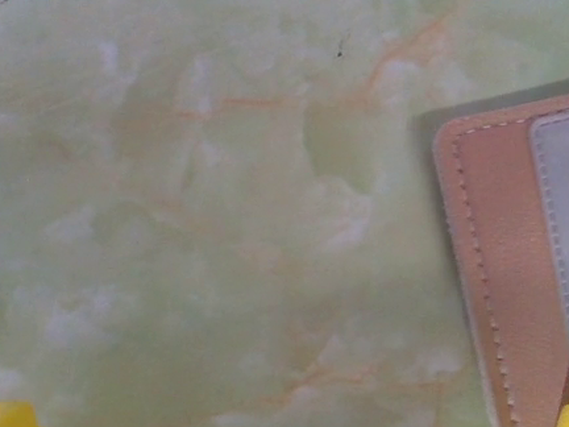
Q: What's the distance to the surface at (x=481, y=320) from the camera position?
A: about 9.8 cm
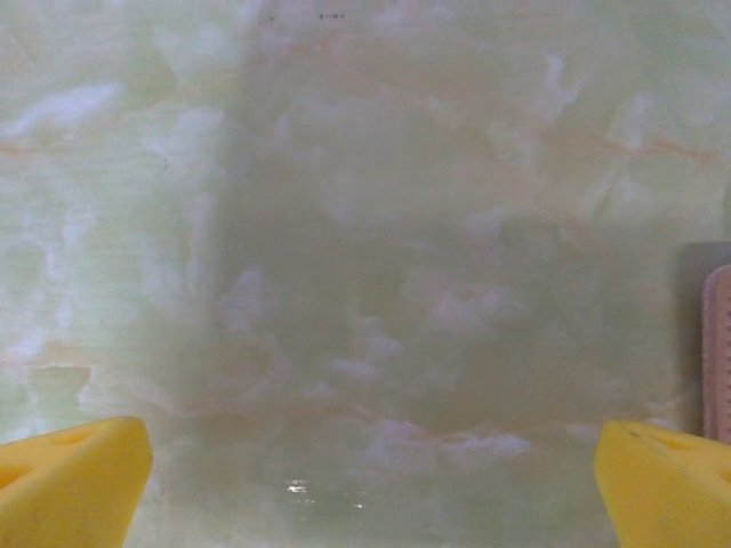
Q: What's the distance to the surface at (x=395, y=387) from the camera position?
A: about 10.0 cm
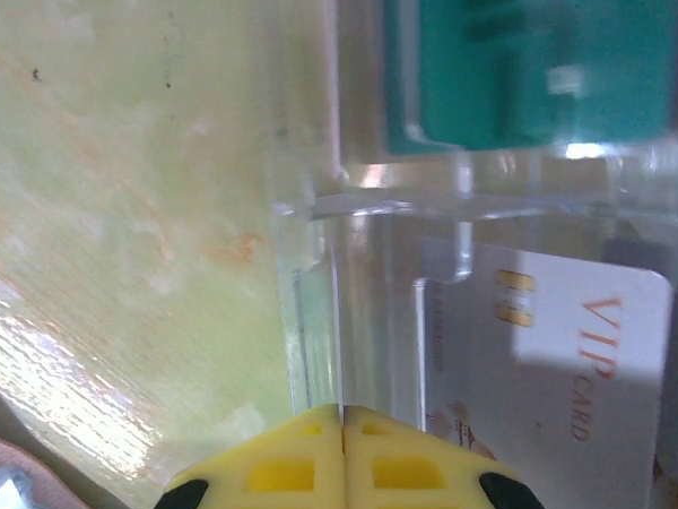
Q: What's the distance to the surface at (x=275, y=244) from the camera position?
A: about 12.8 cm
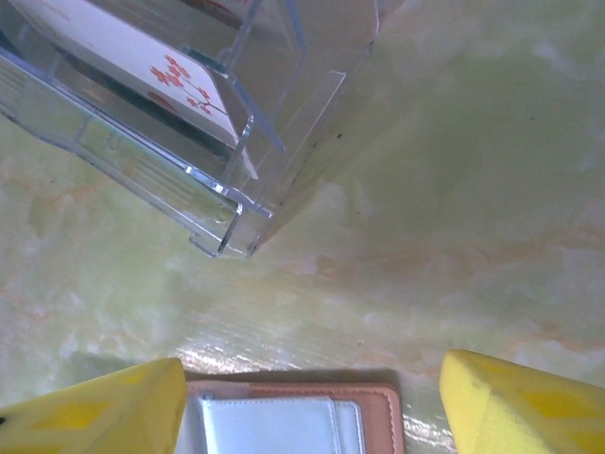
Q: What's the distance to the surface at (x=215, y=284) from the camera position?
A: about 15.5 cm
